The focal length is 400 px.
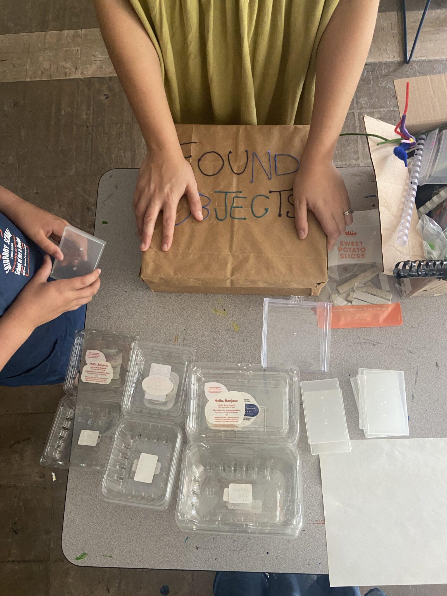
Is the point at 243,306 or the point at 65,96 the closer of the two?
the point at 243,306

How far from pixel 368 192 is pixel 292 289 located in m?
0.37

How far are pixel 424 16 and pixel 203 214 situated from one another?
6.07ft

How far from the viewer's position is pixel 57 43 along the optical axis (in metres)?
2.06

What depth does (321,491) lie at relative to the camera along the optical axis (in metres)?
0.84

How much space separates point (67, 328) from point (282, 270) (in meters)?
0.64

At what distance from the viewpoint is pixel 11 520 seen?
156 centimetres

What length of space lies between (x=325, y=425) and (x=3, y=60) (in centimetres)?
237

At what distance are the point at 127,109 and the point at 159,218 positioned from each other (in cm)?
136

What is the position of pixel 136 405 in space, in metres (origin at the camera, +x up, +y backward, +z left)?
(-0.24, -0.91, 0.20)

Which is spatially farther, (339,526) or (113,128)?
(113,128)

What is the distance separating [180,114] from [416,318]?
770 millimetres

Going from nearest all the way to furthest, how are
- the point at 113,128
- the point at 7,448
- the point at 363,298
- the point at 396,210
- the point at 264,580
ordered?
the point at 396,210, the point at 363,298, the point at 264,580, the point at 7,448, the point at 113,128

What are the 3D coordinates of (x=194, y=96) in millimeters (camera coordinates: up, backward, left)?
(495, -979, 72)

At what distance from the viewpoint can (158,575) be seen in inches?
58.5

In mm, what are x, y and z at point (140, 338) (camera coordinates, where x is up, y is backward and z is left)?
(-98, -955, 199)

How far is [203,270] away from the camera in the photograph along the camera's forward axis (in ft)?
2.68

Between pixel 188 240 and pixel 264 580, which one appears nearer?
pixel 188 240

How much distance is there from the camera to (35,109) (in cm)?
201

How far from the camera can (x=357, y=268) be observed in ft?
3.18

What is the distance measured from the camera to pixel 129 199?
1.06 metres

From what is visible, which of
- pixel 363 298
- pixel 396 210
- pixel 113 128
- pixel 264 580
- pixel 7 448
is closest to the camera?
pixel 396 210

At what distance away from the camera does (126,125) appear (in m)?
1.94
